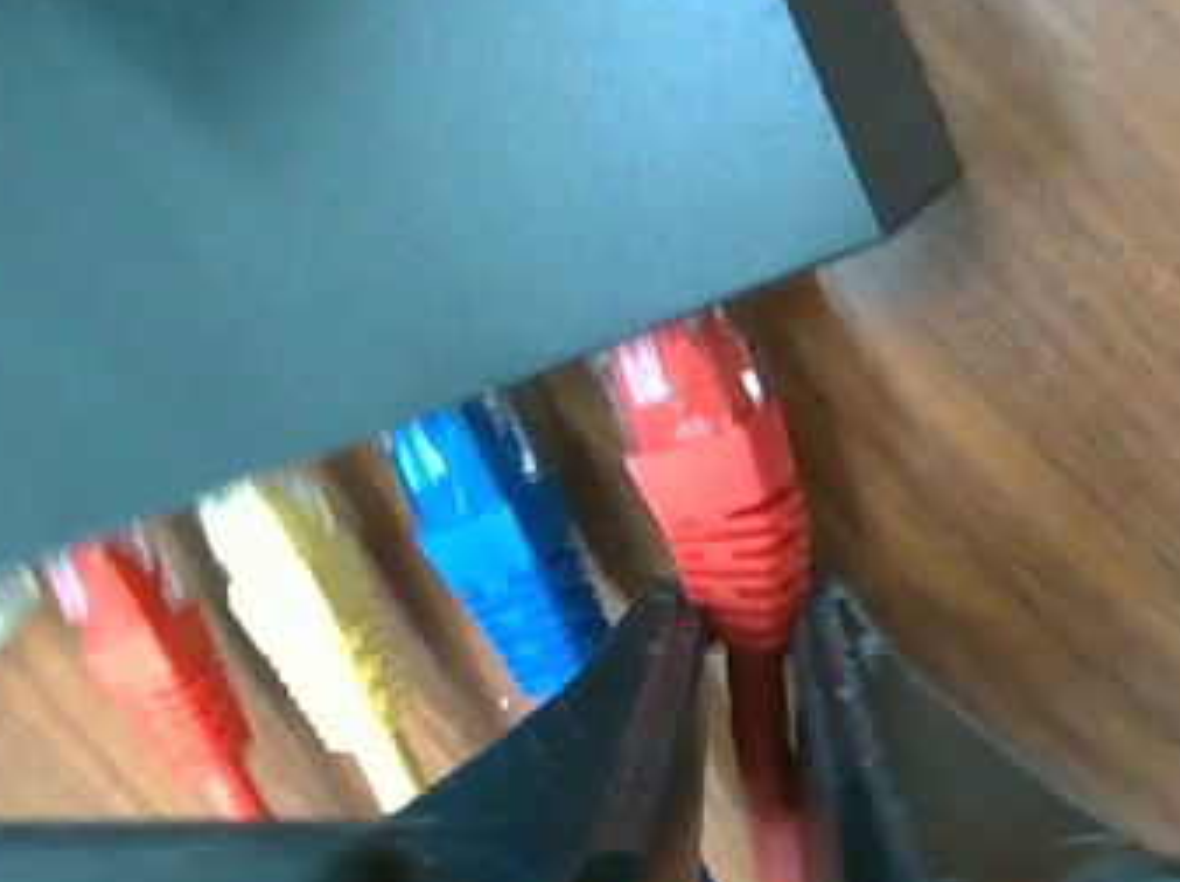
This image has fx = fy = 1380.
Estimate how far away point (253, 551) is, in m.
0.152
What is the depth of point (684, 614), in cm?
12.7
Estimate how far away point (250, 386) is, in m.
0.132
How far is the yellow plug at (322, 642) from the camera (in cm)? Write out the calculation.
Actual size ≈ 1.3 cm
Endpoints: (276, 664), (387, 613)
Size in pixels = √((387 - 276)² + (664 - 613)²) = 122 px
Depth = focal length × actual size / size in pixels = 1380 × 1.3 / 122 = 14.7 cm
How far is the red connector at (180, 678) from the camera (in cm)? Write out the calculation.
Actual size ≈ 1.4 cm
Endpoints: (122, 706), (223, 658)
Size in pixels = √((223 - 122)² + (706 - 658)²) = 112 px
Depth = focal length × actual size / size in pixels = 1380 × 1.4 / 112 = 17.2 cm
